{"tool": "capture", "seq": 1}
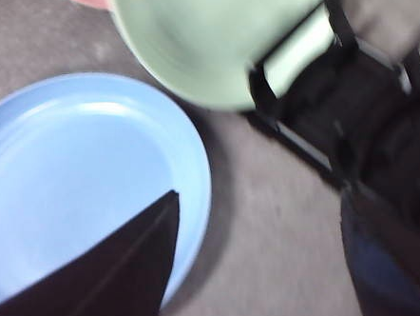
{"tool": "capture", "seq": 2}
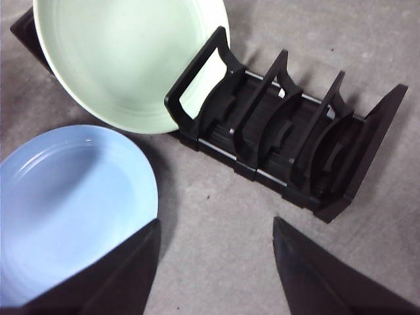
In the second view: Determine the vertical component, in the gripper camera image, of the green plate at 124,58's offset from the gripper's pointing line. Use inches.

2.2 up

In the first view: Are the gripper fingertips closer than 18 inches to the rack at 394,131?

yes

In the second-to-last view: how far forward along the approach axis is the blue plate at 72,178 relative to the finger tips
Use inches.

6.7

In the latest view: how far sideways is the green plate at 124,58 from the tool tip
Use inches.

3.6 left

